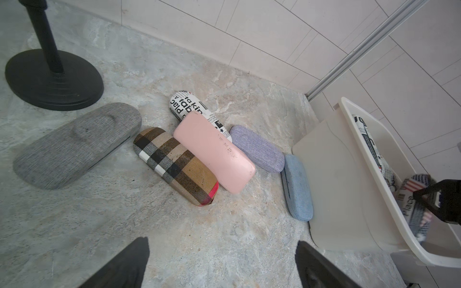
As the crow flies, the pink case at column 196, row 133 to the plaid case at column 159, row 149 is 2.7 inches.
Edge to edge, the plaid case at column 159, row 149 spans 2.3 inches.
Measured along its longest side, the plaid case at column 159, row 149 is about 6.2 inches.
